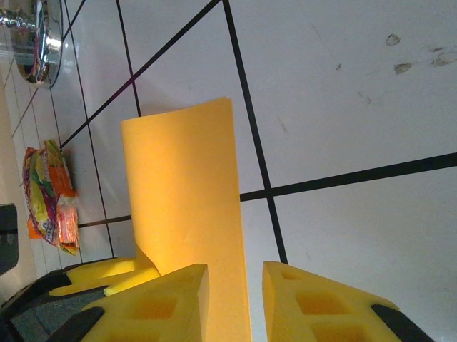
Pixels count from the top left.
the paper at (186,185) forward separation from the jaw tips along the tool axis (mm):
82
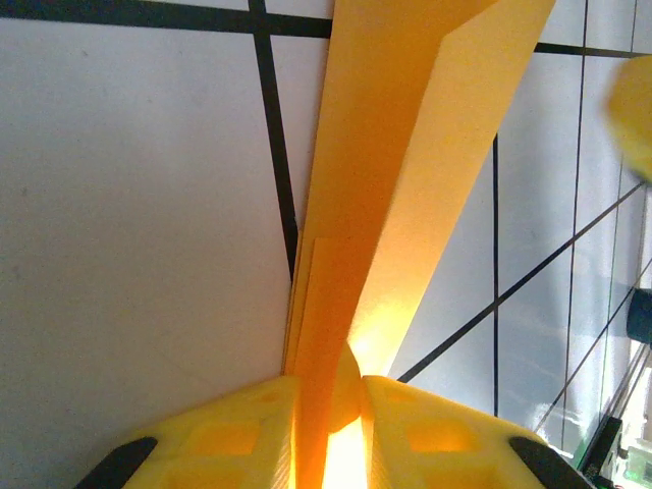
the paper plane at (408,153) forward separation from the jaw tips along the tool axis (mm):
19
